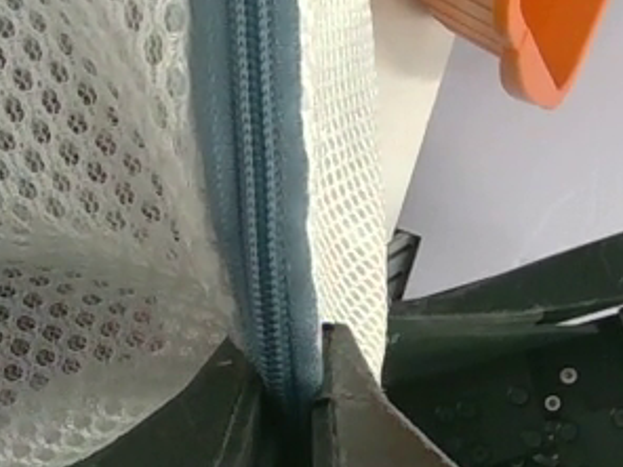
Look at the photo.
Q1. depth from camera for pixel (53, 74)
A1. The camera sees pixel (53, 74) at a depth of 14.0 centimetres.

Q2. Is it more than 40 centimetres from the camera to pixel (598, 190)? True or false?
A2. True

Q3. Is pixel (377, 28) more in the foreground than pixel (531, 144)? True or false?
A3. True

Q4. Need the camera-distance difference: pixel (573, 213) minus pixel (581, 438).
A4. Depth-wise, pixel (573, 213) exceeds pixel (581, 438) by 50.6 centimetres.

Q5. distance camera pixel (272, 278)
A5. Pixel (272, 278) sits 11.5 centimetres from the camera.

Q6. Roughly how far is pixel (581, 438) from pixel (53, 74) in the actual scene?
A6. Pixel (581, 438) and pixel (53, 74) are 21.4 centimetres apart.

